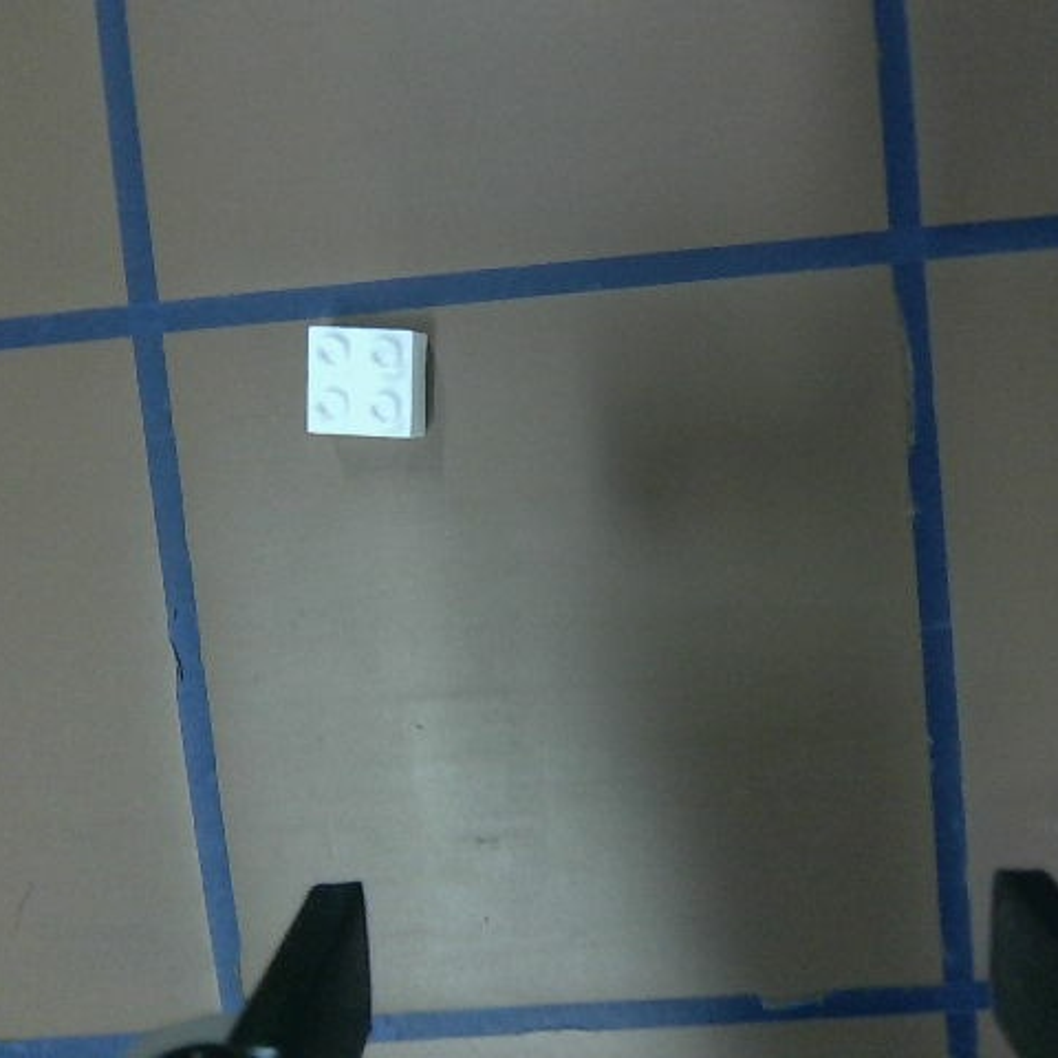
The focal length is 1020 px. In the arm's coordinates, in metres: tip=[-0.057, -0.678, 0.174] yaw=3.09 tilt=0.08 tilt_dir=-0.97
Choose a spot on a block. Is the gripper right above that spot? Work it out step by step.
Block: pixel (362, 369)
Where the gripper would land: (659, 682)
Offset right in the image ≈ -0.088 m
Offset up in the image ≈ 0.101 m
Image right, in the arm's axes = (cos(yaw), sin(yaw)) = (cos(3.09), sin(3.09)) = (-0.999, 0.052)
Image up, in the arm's axes = (-sin(yaw), cos(yaw)) = (-0.052, -0.999)
Move = offset right · image right + offset up · image up = -0.088 · (-0.999, 0.052) + 0.101 · (-0.052, -0.999) = (0.083, -0.105) m
Goal = tip + move = (-0.057, -0.678) + (0.083, -0.105) = (0.026, -0.783) m
Distance to move = √(0.083² + (-0.105)²) = 0.134 m
Lined up (within 0.02 m)? 0.134 ≥ 0.02, so no
